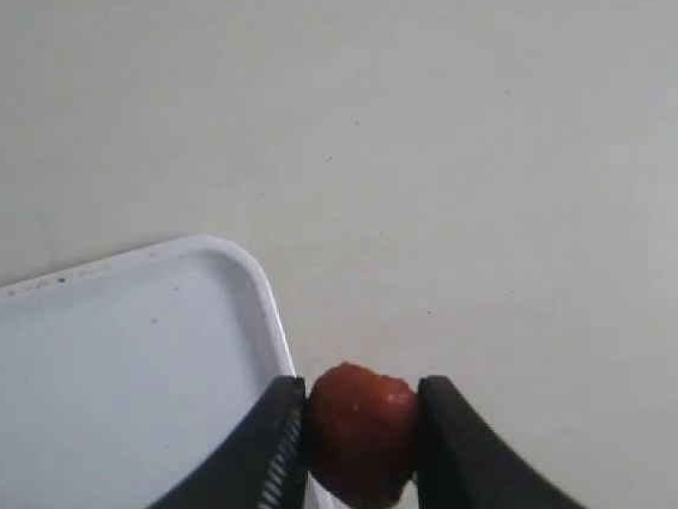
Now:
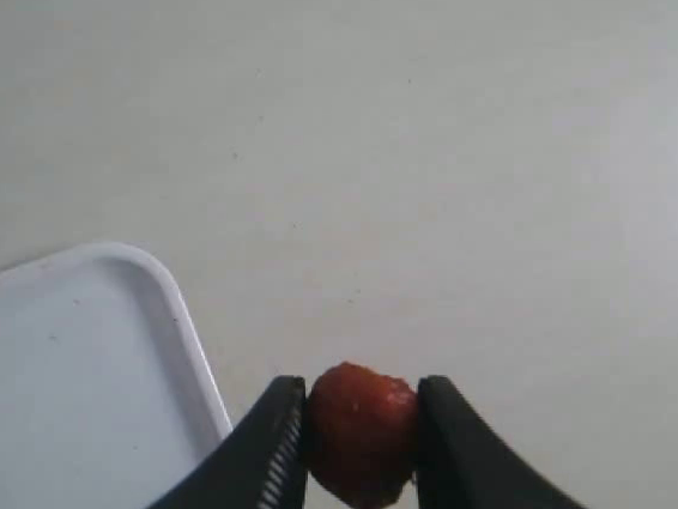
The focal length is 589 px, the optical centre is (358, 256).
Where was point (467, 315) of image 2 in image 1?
[546, 335]
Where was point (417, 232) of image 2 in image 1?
[503, 249]
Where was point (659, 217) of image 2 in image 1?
out of view
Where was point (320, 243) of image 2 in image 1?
[406, 252]
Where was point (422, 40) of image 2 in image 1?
[525, 56]
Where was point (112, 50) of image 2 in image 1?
[225, 53]
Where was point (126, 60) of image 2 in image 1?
[237, 63]
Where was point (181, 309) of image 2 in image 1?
[271, 305]
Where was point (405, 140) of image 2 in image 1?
[499, 156]
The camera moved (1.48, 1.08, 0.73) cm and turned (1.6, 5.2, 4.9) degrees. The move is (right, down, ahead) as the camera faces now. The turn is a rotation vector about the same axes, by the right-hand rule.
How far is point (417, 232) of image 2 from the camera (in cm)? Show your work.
In image 1: (503, 249)
Lens distortion: small
With the camera's turn undone = (503, 249) rotated by (-1.6, -5.2, -4.9) degrees = (447, 256)
Parallax in x = 447 - 417 = 30 px
Pixels from centre = 447 - 358 = 89 px
Depth = (focal length * move right - pixels from centre * move ahead) / parallax = (589 * 1.48 - 89 * 0.73) / 30 = (871.72 - 64.97) / 30 = 806.75 / 30 = 26.9 cm
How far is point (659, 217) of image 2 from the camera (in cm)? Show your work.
In image 1: out of view, so can't triangulate
Depth ≈ 29.6 cm
